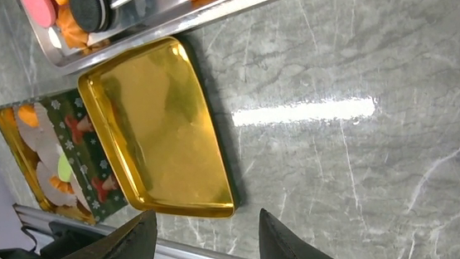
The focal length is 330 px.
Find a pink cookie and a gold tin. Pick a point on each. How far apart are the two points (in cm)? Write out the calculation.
Pink cookie: at (37, 2), depth ≈ 34.8 cm
Gold tin: at (143, 100), depth ≈ 33.9 cm
Gap in the image plane ≈ 15.9 cm
Depth gap = 34.8 − 33.9 = 0.9 cm
Distance = √(gap in the image plane² + depth gap²) = √(15.9² + 0.9²) = 15.9 cm
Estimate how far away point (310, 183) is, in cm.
26.5
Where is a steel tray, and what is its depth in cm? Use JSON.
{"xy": [160, 13], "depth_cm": 27.4}
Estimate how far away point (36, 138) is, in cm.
46.9
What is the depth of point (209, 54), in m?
0.266
